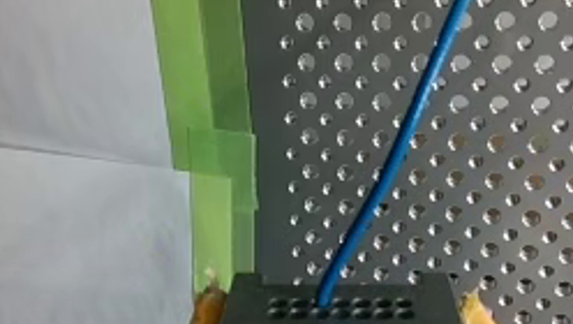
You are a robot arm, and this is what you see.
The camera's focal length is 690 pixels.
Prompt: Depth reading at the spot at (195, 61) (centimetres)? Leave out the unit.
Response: 39.0

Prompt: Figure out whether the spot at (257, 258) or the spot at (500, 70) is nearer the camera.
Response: spot at (500, 70)

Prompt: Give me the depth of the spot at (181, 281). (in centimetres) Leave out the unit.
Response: 43.9

